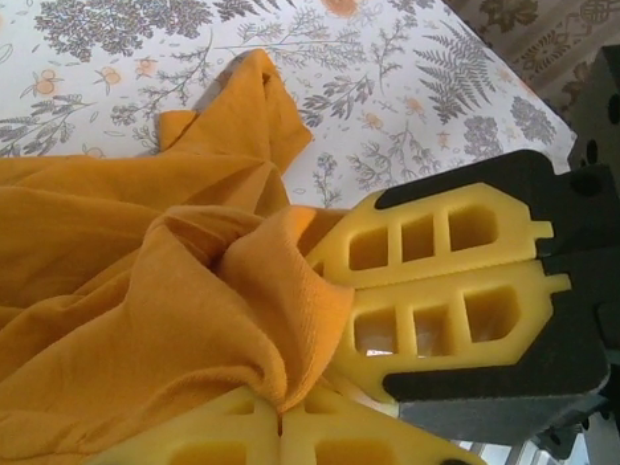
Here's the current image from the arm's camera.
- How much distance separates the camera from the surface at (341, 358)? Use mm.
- 113 mm
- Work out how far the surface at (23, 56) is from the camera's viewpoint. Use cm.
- 34.1 cm
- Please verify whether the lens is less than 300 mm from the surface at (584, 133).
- yep
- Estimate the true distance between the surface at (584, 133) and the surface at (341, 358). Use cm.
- 8.1 cm
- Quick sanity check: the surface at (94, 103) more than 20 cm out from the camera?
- yep
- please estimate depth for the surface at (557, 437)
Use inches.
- 16.4 in
